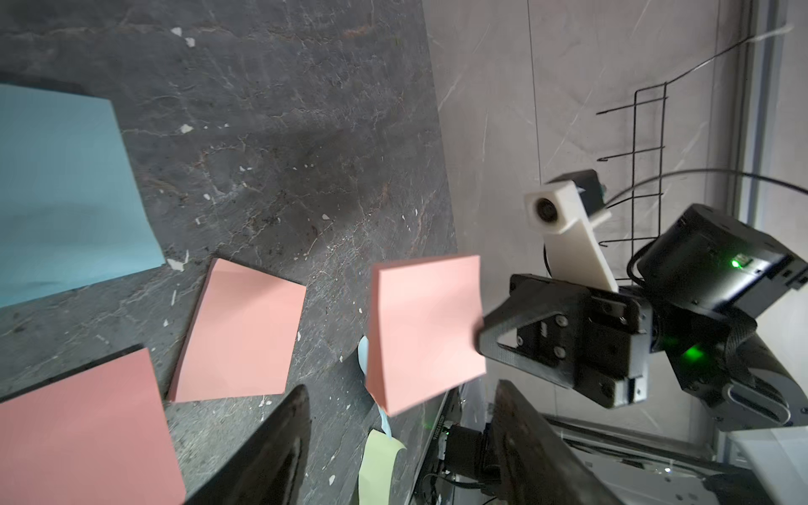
Let's figure out how wide the pink page @ [240, 342] is.
A) 16.7 inches B) 2.9 inches C) 9.3 inches D) 5.2 inches

B) 2.9 inches

Please tell me the depth of the pink page @ [240, 342] as seen from the camera.
A) 10.2 inches B) 7.2 inches

B) 7.2 inches

